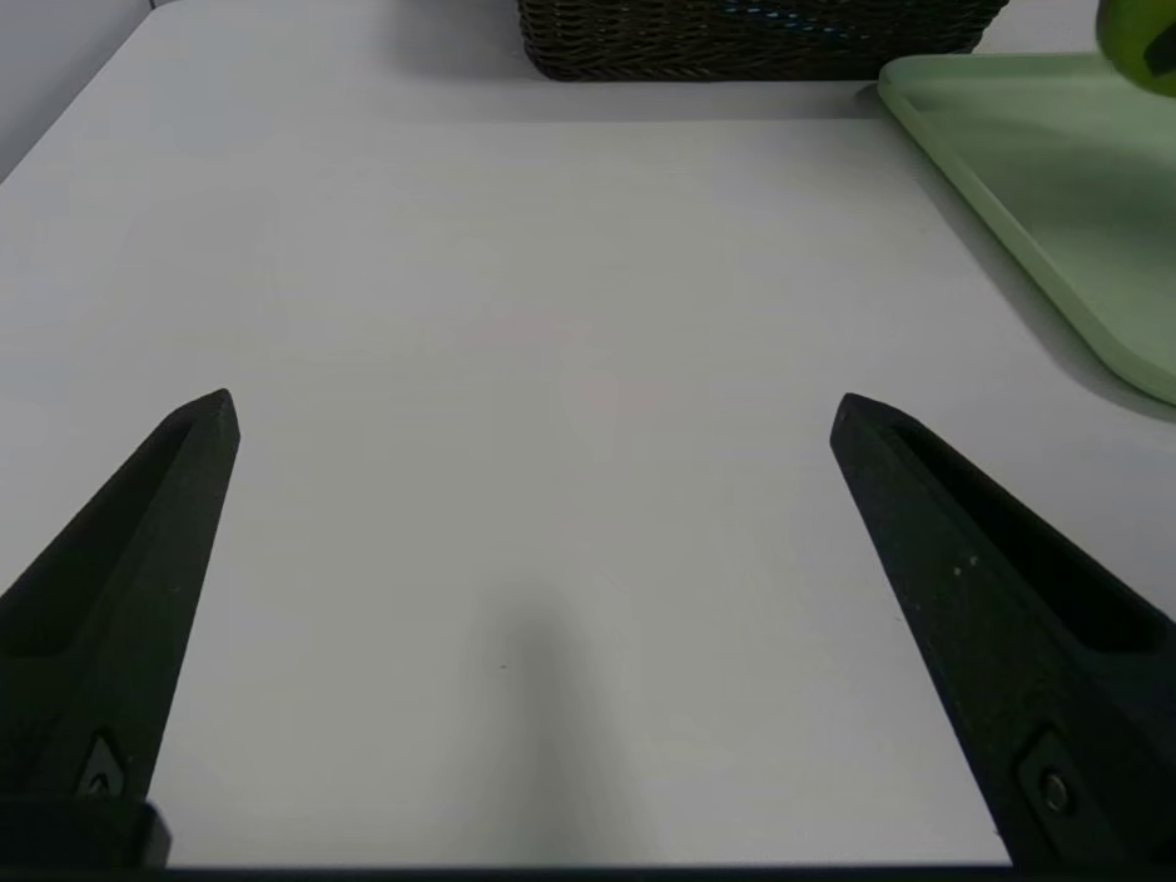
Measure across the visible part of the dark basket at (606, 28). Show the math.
Actual size ≈ 23.6 cm
Edges: (522, 30), (983, 30)
Apparent size = 983 - 522 = 461 px
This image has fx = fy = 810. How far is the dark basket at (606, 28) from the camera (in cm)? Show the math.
Depth = focal length * actual size / apparent size = 810 * 23.6 / 461 = 41.5 cm
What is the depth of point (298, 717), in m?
0.186
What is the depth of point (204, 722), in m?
0.185
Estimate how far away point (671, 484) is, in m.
0.233
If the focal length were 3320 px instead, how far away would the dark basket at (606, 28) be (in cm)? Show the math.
Depth = focal length * actual size / apparent size = 3320 * 23.6 / 461 = 170.0 cm
